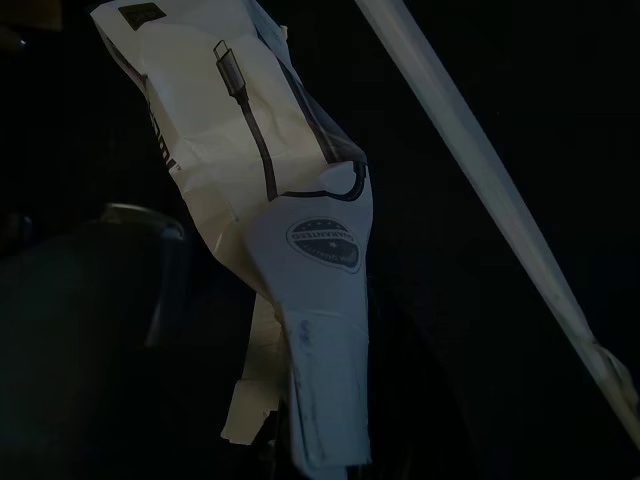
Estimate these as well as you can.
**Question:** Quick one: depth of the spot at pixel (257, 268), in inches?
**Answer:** 2.8 inches

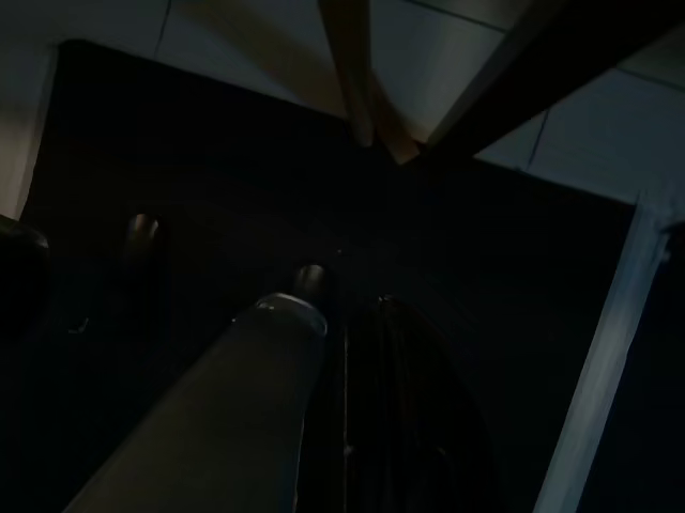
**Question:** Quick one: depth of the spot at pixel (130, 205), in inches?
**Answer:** 25.3 inches

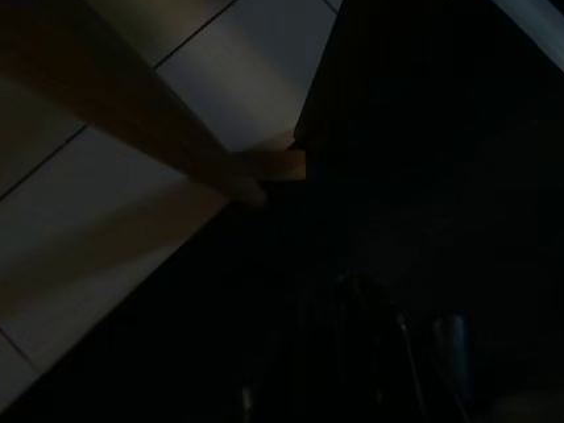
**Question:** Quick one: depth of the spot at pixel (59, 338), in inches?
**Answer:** 25.4 inches

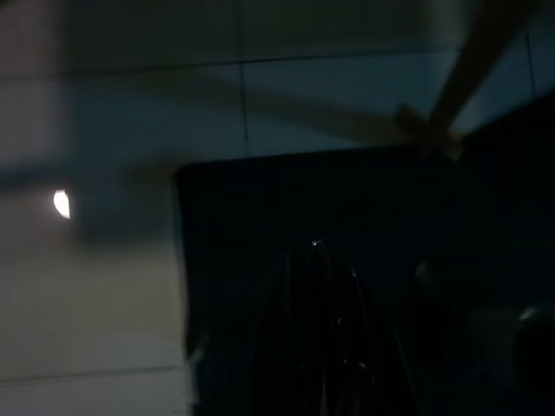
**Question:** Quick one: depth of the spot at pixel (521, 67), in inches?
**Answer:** 27.7 inches

